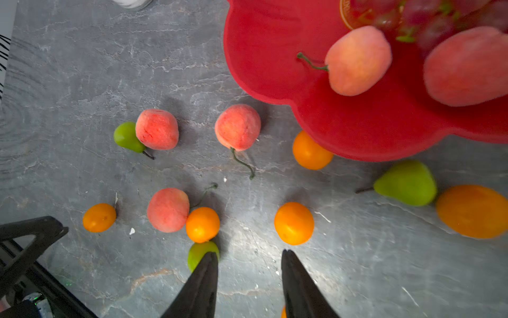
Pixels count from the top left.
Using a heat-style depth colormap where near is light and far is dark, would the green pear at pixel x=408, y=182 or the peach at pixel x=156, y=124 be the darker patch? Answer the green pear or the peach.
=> the peach
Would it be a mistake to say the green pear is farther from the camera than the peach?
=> yes
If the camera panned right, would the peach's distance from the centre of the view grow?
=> yes
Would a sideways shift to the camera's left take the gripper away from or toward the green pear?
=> away from
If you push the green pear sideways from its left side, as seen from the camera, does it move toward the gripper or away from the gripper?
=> away from the gripper
